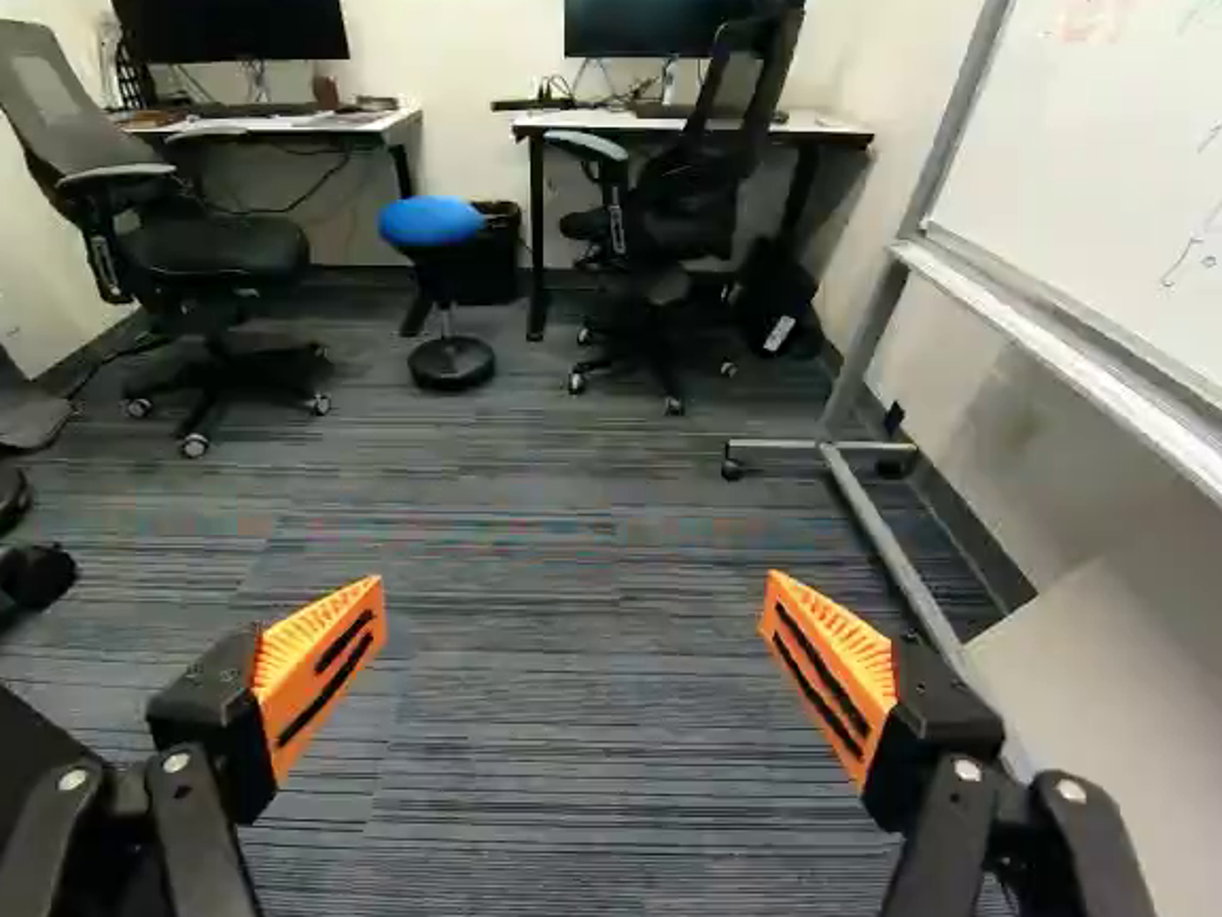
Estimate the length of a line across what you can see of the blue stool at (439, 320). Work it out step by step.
Actual span: about 60.6 cm
Endpoints: (432, 199), (444, 389)
Span in the image = sqrt((444 - 432)^2 + (389 - 199)^2) = 190 px
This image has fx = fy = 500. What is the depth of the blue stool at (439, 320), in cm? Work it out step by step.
Depth = focal length * actual span / span in the image = 500 * 60.6 / 190 = 159.5 cm
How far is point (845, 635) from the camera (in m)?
0.14
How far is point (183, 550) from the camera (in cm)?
125.9
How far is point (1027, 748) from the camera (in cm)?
84.9
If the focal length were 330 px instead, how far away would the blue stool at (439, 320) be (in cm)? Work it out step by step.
Depth = focal length * actual span / span in the image = 330 * 60.6 / 190 = 105.3 cm
